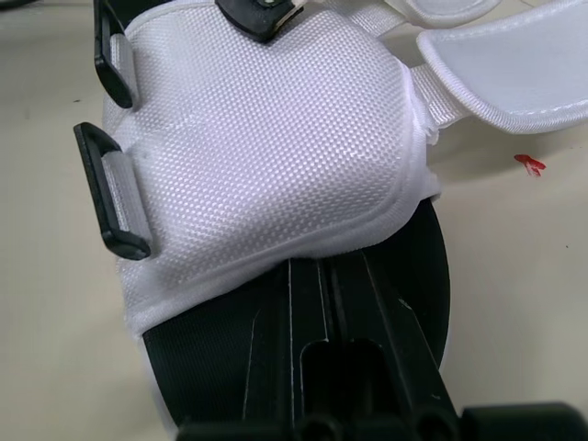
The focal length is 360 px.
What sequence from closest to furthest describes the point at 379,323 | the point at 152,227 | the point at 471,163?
the point at 379,323
the point at 152,227
the point at 471,163

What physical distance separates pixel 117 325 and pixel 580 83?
143mm

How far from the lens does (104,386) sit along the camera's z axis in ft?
0.285

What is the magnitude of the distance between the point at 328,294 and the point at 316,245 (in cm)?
1.4

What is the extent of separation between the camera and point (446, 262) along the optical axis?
4.18 inches

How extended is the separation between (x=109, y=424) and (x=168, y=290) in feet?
0.111

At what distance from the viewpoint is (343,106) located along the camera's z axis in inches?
3.34

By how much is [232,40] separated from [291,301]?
0.237 feet

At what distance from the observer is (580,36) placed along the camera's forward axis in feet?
0.344

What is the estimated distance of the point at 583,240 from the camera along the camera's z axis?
0.119 meters

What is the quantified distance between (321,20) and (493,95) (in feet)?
0.167

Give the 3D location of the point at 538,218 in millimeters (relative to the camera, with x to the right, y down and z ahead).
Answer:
(86, -1, 123)

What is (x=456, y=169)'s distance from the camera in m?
0.135

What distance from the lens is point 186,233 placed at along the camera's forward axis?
82 millimetres

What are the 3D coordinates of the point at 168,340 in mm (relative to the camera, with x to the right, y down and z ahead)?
(-31, 29, 88)

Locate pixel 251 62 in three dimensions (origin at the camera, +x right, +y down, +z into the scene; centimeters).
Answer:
(-1.1, -4.2, 9.4)

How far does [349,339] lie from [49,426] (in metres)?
0.076

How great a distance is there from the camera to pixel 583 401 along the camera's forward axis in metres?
0.091

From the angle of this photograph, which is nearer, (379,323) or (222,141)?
(379,323)

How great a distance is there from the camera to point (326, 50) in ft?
0.302

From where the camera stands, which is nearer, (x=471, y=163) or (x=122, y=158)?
(x=122, y=158)

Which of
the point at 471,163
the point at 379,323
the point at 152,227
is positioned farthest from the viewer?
the point at 471,163

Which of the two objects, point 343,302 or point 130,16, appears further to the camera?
point 130,16
